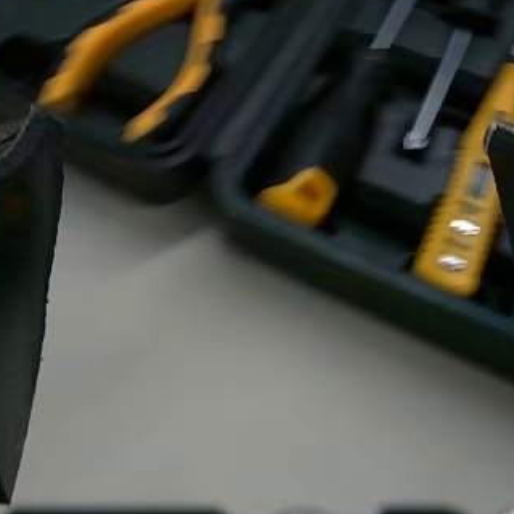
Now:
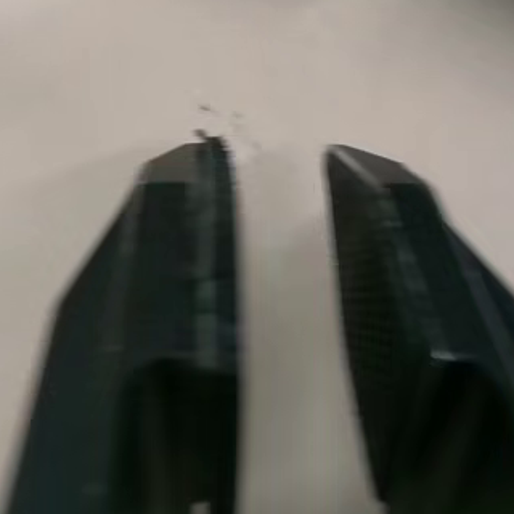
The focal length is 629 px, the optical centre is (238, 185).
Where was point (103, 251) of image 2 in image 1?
on the gripper
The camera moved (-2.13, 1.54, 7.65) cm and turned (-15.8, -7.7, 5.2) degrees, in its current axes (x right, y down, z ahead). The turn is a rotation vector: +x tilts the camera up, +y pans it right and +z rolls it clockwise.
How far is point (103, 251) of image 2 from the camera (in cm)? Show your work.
In image 1: it moves with the camera, so can't triangulate
Estimated depth ≈ 6.9 cm
